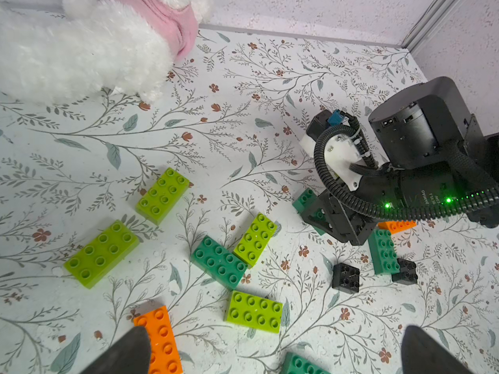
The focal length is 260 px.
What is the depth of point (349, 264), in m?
0.403
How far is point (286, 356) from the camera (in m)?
0.319
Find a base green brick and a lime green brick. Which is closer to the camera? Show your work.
Base green brick: at (112, 245), depth ≈ 28.4 cm
Lime green brick: at (162, 195), depth ≈ 32.5 cm
Comparison: 28.4 < 32.5
Answer: base green brick
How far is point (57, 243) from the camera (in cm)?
28.6
